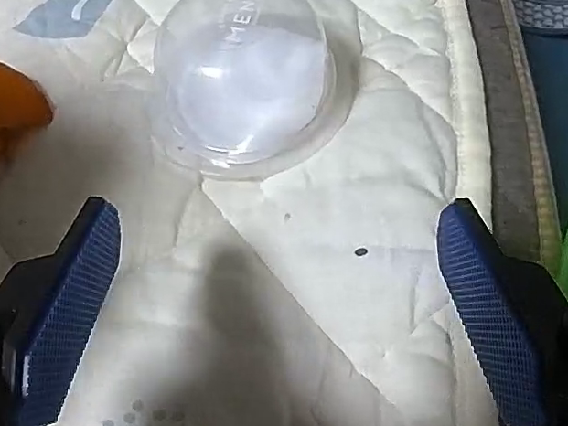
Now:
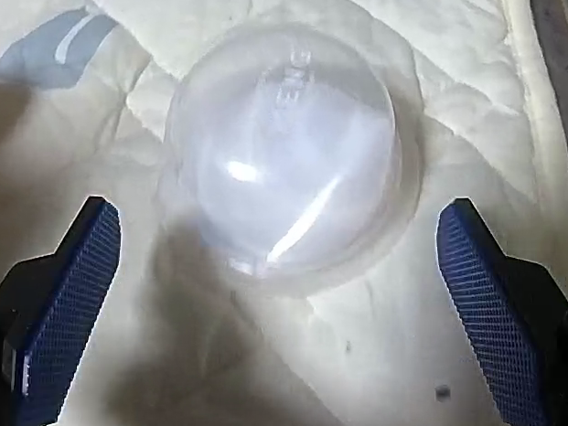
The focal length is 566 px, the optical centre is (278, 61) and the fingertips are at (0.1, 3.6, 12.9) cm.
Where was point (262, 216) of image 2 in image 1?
[226, 119]
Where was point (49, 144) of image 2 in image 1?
[64, 76]
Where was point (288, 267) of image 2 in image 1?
[244, 158]
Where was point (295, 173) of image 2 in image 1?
[252, 86]
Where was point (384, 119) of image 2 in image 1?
[320, 45]
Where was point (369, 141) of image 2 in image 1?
[309, 61]
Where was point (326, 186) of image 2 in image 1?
[276, 97]
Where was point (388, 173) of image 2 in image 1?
[324, 86]
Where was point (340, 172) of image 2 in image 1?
[286, 85]
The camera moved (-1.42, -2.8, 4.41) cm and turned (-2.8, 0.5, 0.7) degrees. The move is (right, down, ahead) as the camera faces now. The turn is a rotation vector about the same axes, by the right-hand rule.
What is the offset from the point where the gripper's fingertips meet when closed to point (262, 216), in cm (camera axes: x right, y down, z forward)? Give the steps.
In image 1: (226, 119)
Lens distortion: small
Corrected for the turn = (226, 119) rotated by (2.8, -0.5, -0.7) degrees = (222, 92)
Disparity in y = 92 - 216 = -124 px
Pixels from centre = 92 - 61 = 31 px
Depth = (focal length * move down - pixels from centre * move ahead) / disparity = (566 * (-2.8) - 31 * 4.41) / (-124) = (-1584.8 - 136.71) / (-124) = -1721.51 / (-124) = 13.9 cm
Right of the camera = (x - centre x) * depth / focal length = (262 - 278) * 13.9 / 566 = -0.4 cm
Down from the camera = (y - centre y) * depth / focal length = (216 - 61) * 13.9 / 566 = 3.8 cm
From the fingertips = (right, down, depth) - fingertips = (-0.4, 3.8, 13.9) - (0.1, 3.6, 12.9) = (-0.5, 0.2, 1.0) cm
Would closing now pinch that exact spot? maybe
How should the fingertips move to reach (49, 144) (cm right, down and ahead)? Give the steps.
In image 1: (64, 76)
Lens distortion: large, but it mostly cancels out here
Corrected for the turn = (64, 76) rotated by (2.8, -0.5, -0.7) degrees = (58, 51)
Disparity in y = 51 - 144 = -93 px
Pixels from centre = 51 - 61 = -10 px
Depth = (focal length * move down - pixels from centre * move ahead) / disparity = (566 * (-2.8) - (-10) * 4.41) / (-93) = (-1584.8 - (-44.1)) / (-93) = -1540.7 / (-93) = 16.6 cm
Right of the camera ~ -7.2 cm
Down from the camera ~ 2.6 cm
From the fingertips = (right, down, depth) - fingertips = (-7.2, 2.6, 16.6) - (0.1, 3.6, 12.9) = (-7.3, -1.0, 3.7) cm
Would closing now pinch that exact spot? no
